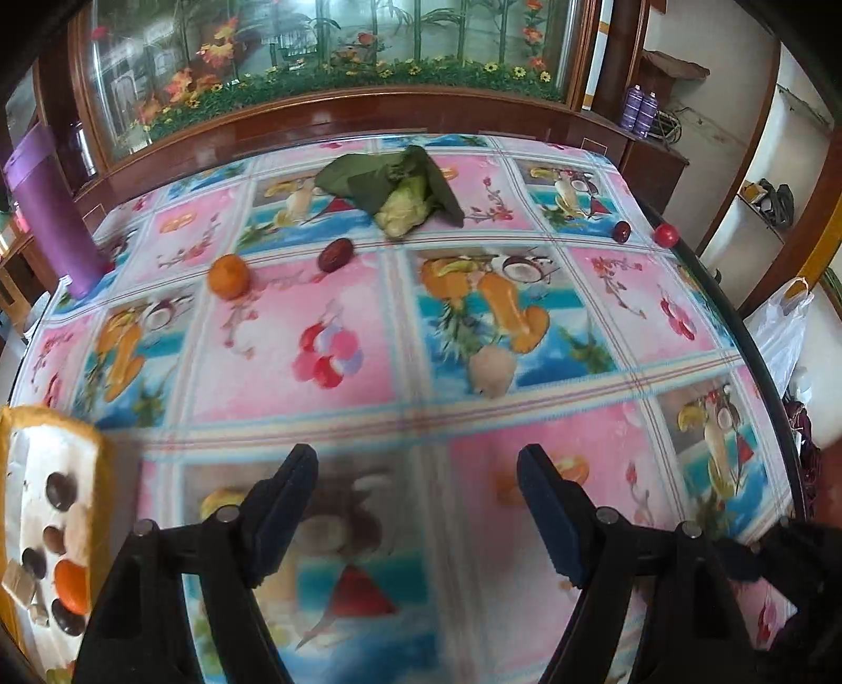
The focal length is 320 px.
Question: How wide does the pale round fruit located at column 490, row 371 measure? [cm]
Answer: 2.5cm

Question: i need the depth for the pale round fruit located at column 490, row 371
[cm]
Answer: 15.8cm

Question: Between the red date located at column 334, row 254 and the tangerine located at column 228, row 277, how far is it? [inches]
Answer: 3.0in

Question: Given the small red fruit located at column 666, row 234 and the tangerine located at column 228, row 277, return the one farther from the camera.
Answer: The small red fruit

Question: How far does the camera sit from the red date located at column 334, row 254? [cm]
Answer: 20.9cm

